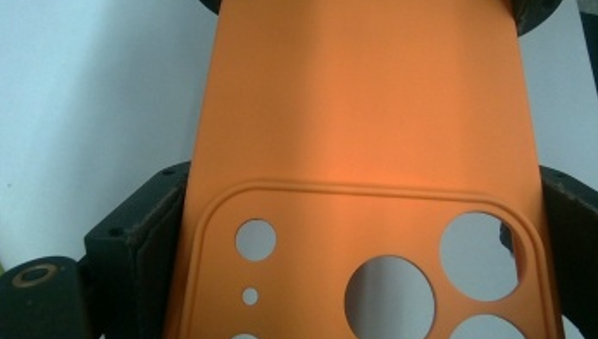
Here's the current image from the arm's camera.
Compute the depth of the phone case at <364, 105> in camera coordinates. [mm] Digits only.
73
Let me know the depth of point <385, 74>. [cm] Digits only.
7.5
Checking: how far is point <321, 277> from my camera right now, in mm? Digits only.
64
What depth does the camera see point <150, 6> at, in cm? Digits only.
19.0
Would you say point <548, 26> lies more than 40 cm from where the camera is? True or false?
False
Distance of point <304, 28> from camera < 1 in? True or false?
False
